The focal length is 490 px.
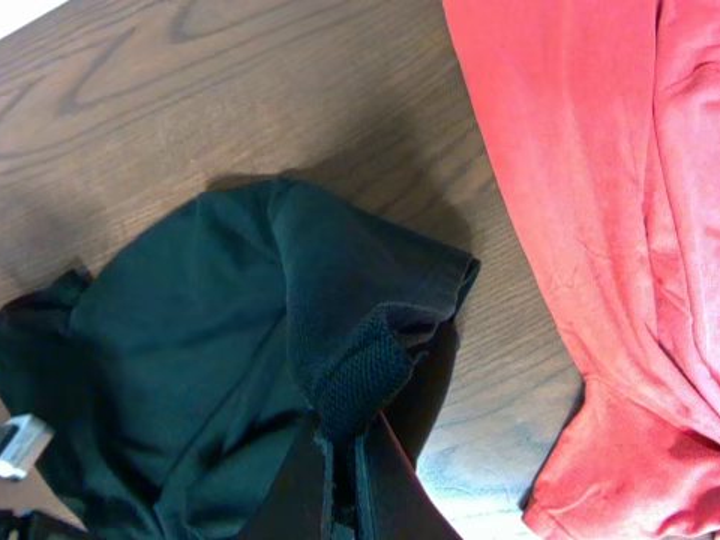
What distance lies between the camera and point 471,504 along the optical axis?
39.0 cm

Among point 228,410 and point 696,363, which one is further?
point 228,410

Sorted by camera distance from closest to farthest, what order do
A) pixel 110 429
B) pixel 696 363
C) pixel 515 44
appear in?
1. pixel 696 363
2. pixel 515 44
3. pixel 110 429

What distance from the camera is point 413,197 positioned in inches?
16.21

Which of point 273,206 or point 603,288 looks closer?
point 603,288

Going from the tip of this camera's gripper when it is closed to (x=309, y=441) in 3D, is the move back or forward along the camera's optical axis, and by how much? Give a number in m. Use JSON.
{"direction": "back", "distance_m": 0.018}

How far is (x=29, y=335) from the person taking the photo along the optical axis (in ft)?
1.459

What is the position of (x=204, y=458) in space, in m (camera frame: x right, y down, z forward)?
(-0.138, 0.168, 0.428)

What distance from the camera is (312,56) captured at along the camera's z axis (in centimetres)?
43.5

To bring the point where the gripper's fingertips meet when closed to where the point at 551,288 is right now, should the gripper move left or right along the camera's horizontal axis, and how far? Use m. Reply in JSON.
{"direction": "right", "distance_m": 0.153}

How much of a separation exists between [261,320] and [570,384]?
0.844 ft

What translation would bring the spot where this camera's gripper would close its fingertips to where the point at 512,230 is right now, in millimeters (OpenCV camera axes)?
(126, -67, 302)

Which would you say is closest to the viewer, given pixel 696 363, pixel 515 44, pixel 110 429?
pixel 696 363

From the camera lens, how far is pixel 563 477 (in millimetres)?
374

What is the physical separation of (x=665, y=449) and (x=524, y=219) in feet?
0.638

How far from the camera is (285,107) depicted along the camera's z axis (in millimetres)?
436

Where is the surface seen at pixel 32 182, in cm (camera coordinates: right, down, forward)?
(-33.3, -8.9, 47.8)

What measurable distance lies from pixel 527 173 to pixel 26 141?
0.486 m

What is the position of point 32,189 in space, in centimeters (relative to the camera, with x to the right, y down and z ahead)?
(-33.2, -8.1, 47.7)

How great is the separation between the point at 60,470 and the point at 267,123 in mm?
364

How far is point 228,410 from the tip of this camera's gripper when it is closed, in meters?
0.362

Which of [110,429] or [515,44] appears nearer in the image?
[515,44]

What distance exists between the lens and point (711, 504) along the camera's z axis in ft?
1.103

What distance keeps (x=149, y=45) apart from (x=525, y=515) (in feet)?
1.745

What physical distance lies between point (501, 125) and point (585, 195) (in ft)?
0.283

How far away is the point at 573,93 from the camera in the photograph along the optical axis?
385 millimetres

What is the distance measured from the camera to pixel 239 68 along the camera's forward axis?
1.464ft
